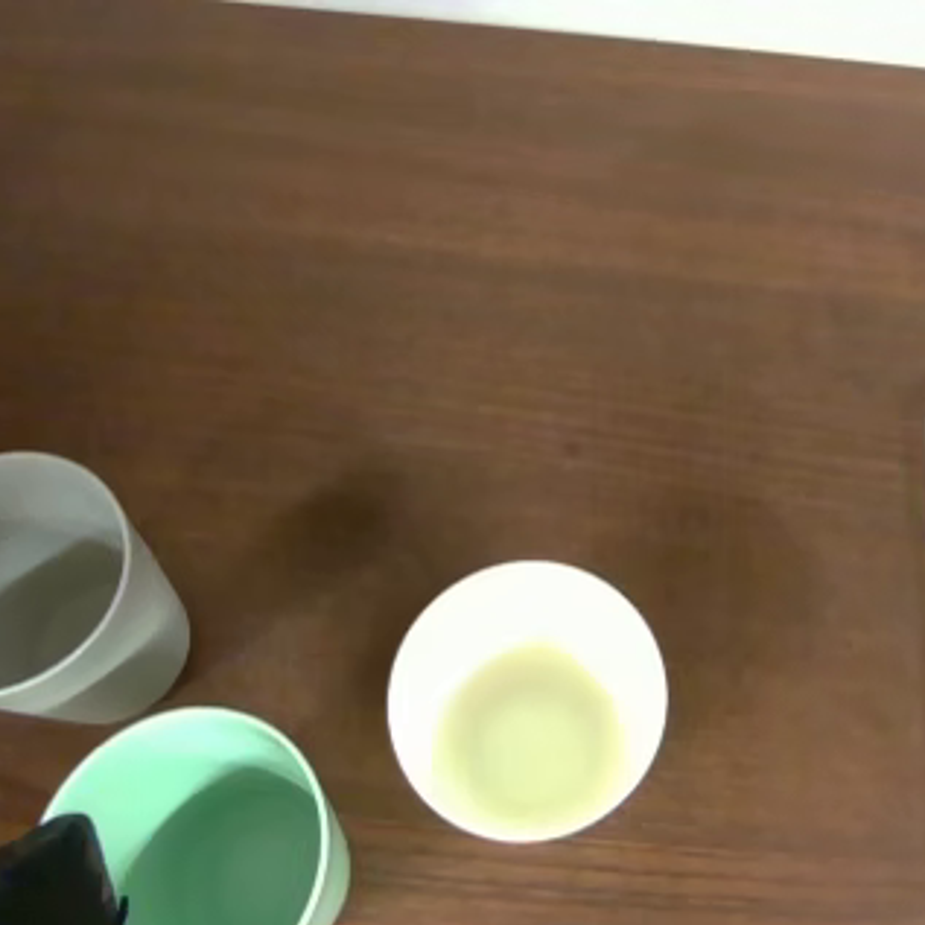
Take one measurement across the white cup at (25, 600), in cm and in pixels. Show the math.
Actual span ≈ 7.8 cm
Endpoints: (9, 711), (47, 457)
Span in the image = √((47 − 9)² + (711 − 457)²) = 257 px
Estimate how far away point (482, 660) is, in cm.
29.3
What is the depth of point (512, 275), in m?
0.43
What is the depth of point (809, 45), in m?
0.48
